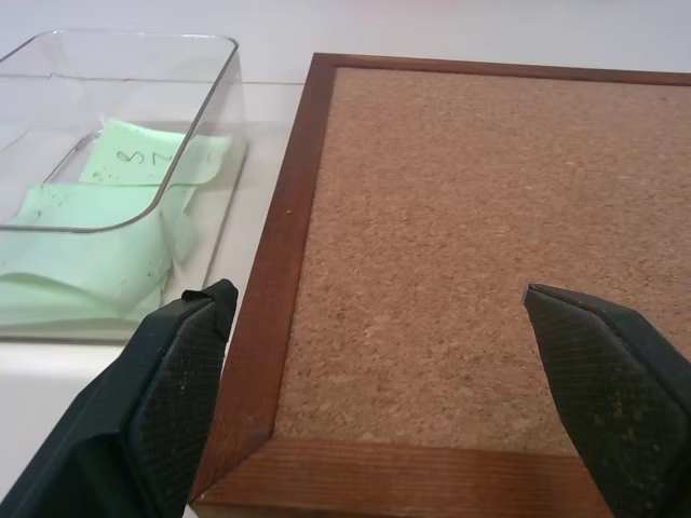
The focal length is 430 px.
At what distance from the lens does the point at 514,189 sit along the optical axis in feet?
0.646

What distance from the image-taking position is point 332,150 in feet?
0.719

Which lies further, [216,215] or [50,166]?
[50,166]

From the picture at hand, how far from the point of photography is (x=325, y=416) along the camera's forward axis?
0.116 meters

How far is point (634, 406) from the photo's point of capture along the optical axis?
66mm

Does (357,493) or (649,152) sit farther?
(649,152)

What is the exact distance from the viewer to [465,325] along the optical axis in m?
0.138

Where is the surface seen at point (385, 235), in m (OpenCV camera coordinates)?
(0.016, -0.011, 0.168)

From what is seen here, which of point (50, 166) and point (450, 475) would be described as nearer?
point (450, 475)

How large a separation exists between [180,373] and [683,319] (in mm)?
162

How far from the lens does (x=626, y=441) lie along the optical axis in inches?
2.64

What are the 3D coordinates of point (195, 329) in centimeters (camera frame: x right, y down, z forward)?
(-2.8, 1.2, 7.9)

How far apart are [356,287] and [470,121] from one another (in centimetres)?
15.4

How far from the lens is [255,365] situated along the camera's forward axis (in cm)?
12.4

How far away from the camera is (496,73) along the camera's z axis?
301 millimetres

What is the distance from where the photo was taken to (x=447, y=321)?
0.139m

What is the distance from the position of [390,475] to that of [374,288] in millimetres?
61

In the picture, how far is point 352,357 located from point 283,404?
0.024m

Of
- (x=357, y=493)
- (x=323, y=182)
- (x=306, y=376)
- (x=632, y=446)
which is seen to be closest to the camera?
(x=632, y=446)

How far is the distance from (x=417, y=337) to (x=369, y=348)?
0.016 meters

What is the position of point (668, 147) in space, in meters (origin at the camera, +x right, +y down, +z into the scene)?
(0.181, -0.065, 0.234)

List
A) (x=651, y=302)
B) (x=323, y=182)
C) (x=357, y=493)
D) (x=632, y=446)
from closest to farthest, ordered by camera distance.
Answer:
1. (x=632, y=446)
2. (x=357, y=493)
3. (x=651, y=302)
4. (x=323, y=182)

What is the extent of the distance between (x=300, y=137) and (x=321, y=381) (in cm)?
14.4
